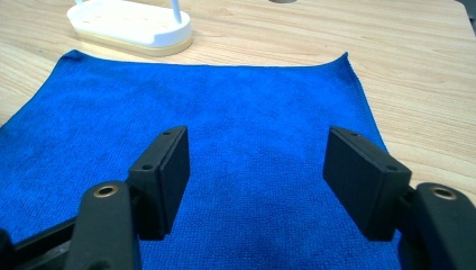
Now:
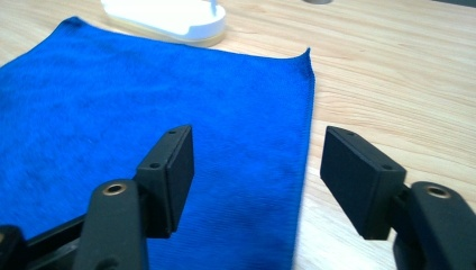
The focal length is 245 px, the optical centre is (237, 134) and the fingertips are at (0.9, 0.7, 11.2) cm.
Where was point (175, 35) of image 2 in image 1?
[141, 44]
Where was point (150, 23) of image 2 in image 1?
[117, 34]
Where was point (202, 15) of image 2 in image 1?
[166, 22]
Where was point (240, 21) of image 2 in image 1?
[208, 26]
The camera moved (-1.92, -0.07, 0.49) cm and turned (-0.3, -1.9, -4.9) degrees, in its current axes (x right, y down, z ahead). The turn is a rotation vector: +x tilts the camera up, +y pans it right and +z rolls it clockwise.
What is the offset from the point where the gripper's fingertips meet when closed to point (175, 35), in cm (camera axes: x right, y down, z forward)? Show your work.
In image 1: (141, 44)
Lens distortion: small
Corrected for the turn = (141, 44) rotated by (0.3, 1.9, 4.9) degrees = (158, 36)
Shift in x = 158 - 175 = -17 px
Pixels from centre = 158 - 237 = -79 px
Depth = (focal length × move right - pixels from centre × move ahead) / shift = (245 × (-1.92) - (-79) × 0.49) / (-17) = (-470.4 - (-38.71)) / (-17) = -431.69 / (-17) = 25.4 cm
Right of the camera ≈ -6.5 cm
Down from the camera ≈ -10.4 cm
Offset = (right, down, depth) - fingertips = (-6.5, -10.4, 25.4) - (0.9, 0.7, 11.2) = (-7.4, -11.1, 14.2) cm
If I closed now, would that point be between the fingertips? no
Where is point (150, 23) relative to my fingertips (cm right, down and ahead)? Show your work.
In image 1: (117, 34)
Lens distortion: small, but there's too little parallax to triangulate reliably
Estimated depth ≈ 26.9 cm
Right of the camera ≈ -9.6 cm
Down from the camera ≈ -12.4 cm
Offset = (right, down, depth) - fingertips = (-9.6, -12.4, 26.9) - (0.9, 0.7, 11.2) = (-10.5, -13.1, 15.7) cm
If I closed now, would that point be between the fingertips? no
